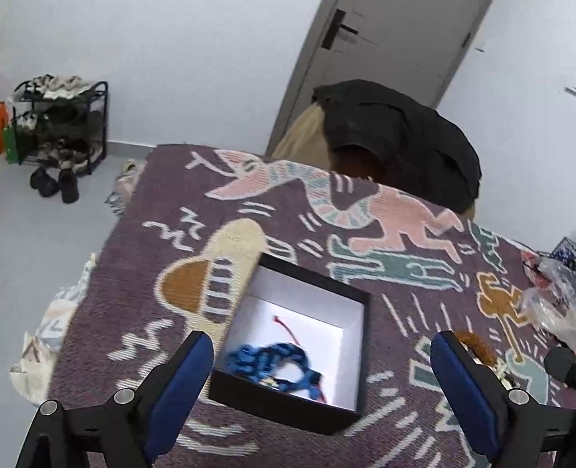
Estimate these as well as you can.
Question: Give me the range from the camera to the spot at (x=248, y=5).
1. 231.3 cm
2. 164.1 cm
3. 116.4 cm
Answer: 3

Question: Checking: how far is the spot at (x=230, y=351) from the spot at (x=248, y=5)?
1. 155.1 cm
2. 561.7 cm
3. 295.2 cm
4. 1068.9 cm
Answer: 1

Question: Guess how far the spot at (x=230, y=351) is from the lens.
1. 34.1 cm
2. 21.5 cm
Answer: 2

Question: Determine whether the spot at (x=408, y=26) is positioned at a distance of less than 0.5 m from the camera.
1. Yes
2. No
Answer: 2

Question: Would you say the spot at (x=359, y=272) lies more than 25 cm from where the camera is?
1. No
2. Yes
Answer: 2

